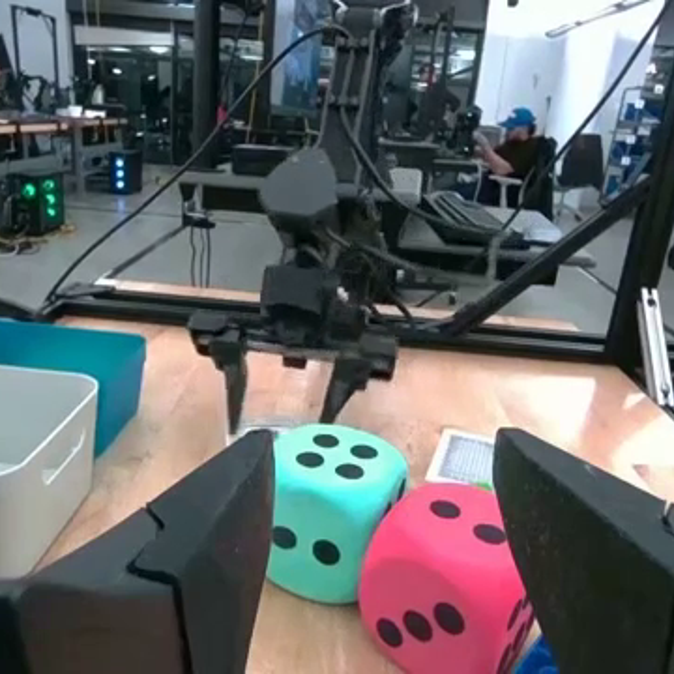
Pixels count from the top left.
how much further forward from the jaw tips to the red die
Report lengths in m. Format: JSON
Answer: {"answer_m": 0.135}
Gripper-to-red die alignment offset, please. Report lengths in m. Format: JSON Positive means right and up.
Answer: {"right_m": 0.046, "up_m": -0.161}
